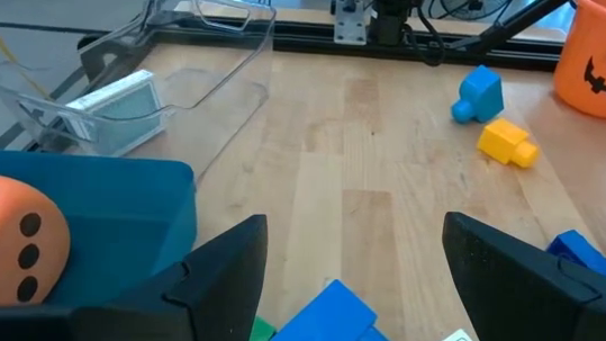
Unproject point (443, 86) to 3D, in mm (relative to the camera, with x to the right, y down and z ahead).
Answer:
(201, -120, 506)

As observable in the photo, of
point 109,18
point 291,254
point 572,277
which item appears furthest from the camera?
point 109,18

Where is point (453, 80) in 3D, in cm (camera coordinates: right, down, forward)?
(22.0, -13.1, 51.7)

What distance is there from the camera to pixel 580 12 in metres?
0.416

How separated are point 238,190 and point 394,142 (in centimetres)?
18.5

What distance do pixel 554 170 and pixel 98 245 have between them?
45.9 cm

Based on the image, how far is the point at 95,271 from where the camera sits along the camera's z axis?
0.297 m

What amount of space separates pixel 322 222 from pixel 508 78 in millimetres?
394

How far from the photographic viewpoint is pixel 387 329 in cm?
26.5

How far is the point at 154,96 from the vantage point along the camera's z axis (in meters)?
0.390

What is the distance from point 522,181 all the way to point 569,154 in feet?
0.293

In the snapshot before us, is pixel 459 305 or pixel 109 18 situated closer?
pixel 459 305

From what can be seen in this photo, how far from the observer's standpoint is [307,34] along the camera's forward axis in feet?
1.923

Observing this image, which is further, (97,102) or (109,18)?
(109,18)

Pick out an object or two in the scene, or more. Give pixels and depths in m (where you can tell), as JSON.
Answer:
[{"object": "white card", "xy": [116, 107], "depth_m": 0.359}, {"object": "clear tub", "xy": [210, 62]}, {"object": "blue brick", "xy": [334, 321], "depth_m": 0.238}]

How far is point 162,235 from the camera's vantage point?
321 mm

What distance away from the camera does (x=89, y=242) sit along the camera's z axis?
12.47 inches

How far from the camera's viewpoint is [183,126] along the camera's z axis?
0.312m
